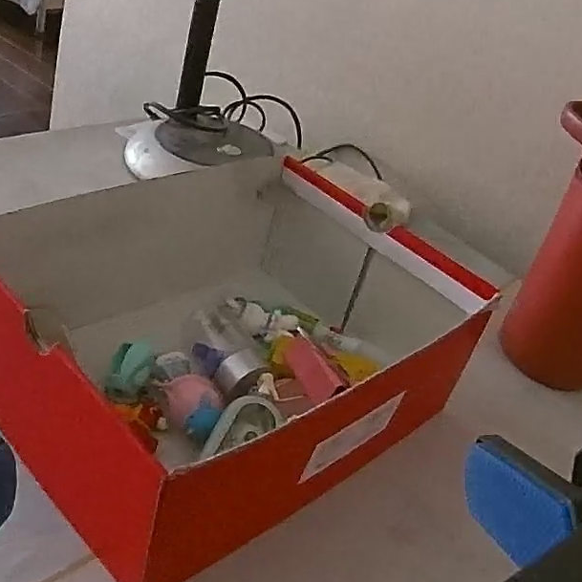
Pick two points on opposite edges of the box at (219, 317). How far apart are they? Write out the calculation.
True size ~ 23.0 cm
Opposite edges: (126, 185), (336, 484)
Size in pixels = sqrt((336 - 126)**2 + (484 - 185)**2) = 365 px
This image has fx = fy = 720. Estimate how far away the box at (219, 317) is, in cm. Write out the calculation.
Distance = focal length * true size / size in pixels = 720 * 23.0 / 365 = 45.4 cm
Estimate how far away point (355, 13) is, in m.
0.811
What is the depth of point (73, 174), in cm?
67.9
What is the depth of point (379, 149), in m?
0.840
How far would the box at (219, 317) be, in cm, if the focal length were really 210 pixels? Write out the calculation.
Distance = focal length * true size / size in pixels = 210 * 23.0 / 365 = 13.2 cm
